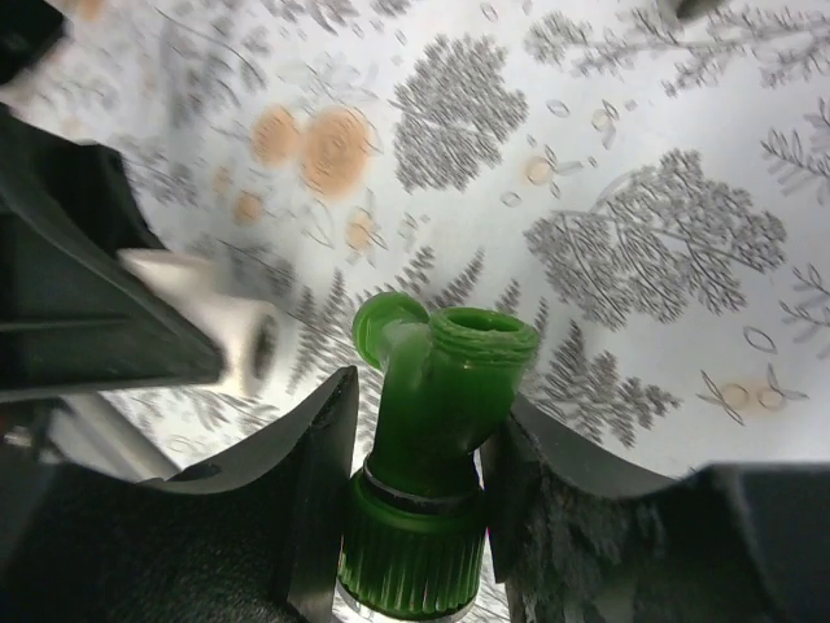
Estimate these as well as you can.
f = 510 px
From the end effector fingertips to the green faucet at [441, 377] it is 5 cm.
